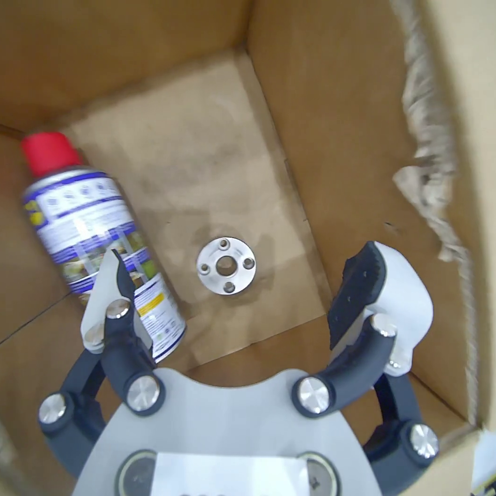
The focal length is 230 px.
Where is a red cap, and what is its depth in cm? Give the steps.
Position in the image: (46, 152)
Edge pixels: (25, 159), (72, 145)
Apparent size = sqrt((72 - 25)^2 + (159 - 145)^2) = 49 px
Actual size: about 3.3 cm
Depth = focal length * actual size / apparent size = 230 * 3.3 / 49 = 15.5 cm
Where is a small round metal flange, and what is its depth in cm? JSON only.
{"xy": [227, 266], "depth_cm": 21.9}
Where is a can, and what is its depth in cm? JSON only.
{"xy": [100, 234], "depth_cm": 15.8}
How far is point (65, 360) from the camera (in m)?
0.14
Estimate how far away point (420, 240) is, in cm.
10.5
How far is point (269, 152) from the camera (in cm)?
21.7
